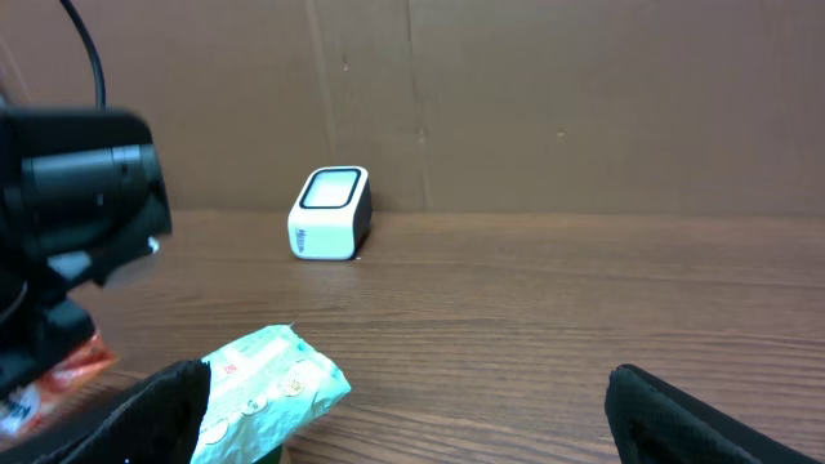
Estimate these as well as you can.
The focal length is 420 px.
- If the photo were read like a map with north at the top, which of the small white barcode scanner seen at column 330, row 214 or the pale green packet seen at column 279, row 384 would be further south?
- the pale green packet
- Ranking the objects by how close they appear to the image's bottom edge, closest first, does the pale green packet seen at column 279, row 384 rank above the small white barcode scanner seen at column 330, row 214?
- yes
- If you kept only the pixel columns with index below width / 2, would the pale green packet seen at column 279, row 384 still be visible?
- yes
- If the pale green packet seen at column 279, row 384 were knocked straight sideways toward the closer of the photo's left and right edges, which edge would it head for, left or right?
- left
